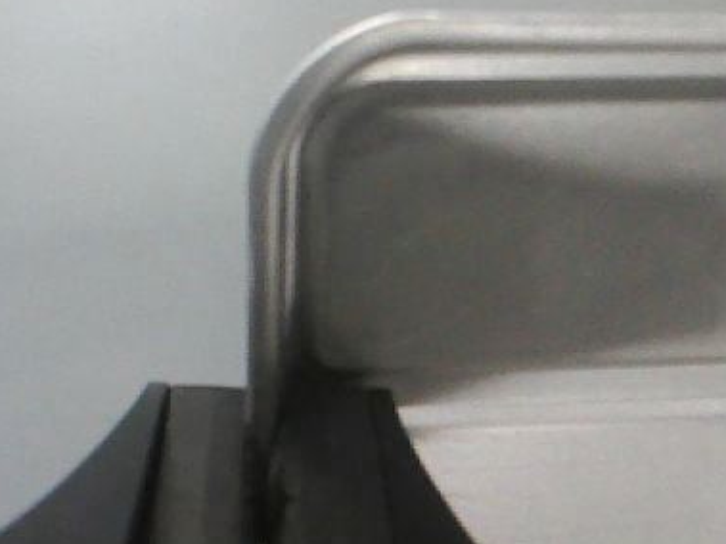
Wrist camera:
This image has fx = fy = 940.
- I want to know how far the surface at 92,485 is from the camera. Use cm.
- 9.4 centimeters
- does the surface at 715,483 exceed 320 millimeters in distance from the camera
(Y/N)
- N
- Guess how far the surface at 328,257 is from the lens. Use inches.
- 5.2 inches
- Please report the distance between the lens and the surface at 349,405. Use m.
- 0.114 meters
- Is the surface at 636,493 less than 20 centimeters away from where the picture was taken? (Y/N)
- Y
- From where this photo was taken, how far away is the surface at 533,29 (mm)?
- 122 millimeters
